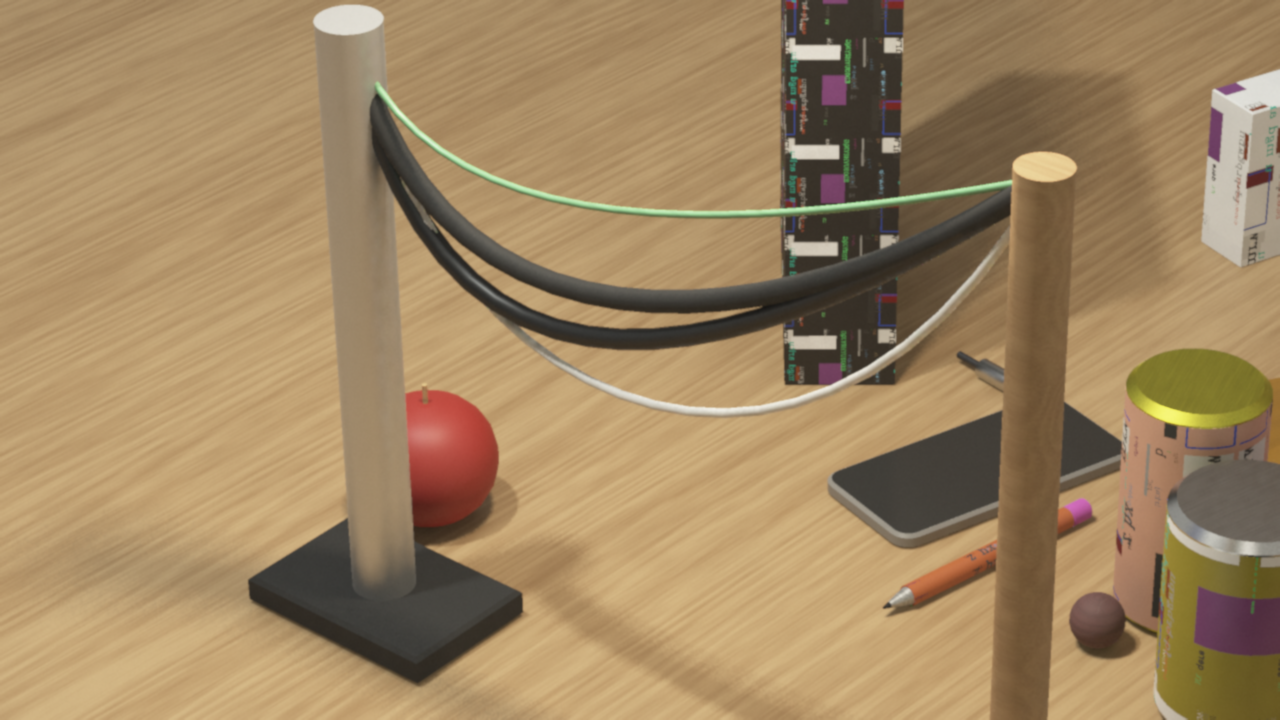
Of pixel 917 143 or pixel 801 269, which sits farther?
pixel 917 143

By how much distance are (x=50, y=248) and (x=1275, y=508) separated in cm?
76.0

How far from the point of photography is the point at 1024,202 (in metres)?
1.303

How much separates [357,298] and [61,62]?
26.51 inches

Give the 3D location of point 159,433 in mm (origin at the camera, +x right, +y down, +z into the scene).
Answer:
(-245, 37, 1821)

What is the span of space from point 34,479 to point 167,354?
132 millimetres

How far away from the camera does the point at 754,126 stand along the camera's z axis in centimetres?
210.4

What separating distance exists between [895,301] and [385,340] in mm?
336

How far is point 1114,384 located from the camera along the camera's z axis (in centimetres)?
184.7

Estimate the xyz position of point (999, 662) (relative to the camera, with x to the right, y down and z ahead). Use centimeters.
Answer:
(14.2, 11.9, 141.0)

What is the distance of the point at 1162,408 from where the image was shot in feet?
5.233

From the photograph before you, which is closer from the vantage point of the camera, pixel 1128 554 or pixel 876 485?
pixel 1128 554

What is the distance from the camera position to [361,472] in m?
1.628

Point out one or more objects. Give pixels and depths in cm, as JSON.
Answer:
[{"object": "pen", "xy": [974, 562], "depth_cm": 169.2}]

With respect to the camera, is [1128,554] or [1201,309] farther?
[1201,309]

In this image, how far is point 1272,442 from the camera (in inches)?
70.33

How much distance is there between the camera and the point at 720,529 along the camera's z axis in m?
1.736

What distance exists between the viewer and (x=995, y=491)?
5.730 ft
